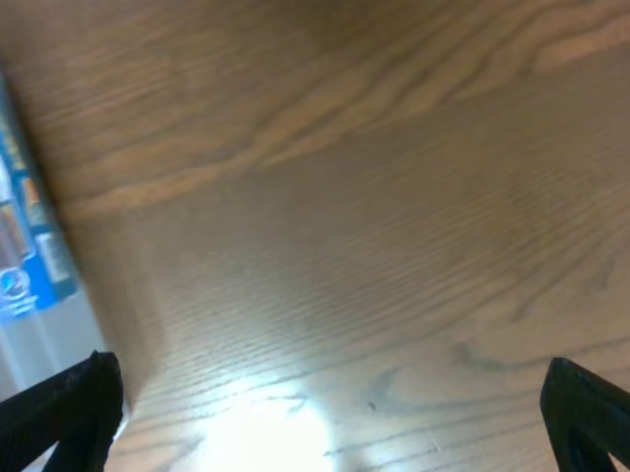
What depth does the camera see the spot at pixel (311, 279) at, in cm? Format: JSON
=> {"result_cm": 32.8}
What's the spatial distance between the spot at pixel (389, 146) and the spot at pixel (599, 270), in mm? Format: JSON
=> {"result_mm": 198}
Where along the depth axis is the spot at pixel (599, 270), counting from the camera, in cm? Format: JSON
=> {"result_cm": 33.2}
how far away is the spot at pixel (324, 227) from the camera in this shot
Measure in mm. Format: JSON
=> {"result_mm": 325}
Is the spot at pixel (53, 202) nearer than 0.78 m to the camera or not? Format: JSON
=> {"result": true}
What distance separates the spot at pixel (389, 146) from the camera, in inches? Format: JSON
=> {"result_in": 12.7}
